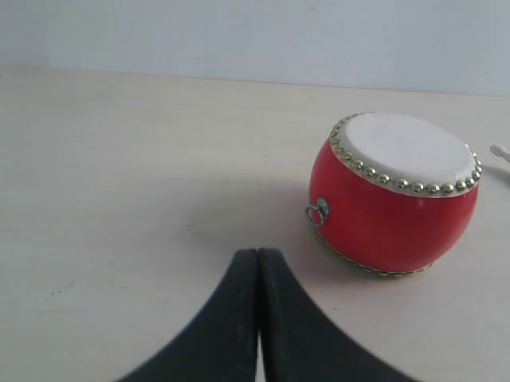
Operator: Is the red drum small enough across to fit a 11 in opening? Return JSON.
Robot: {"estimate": true}
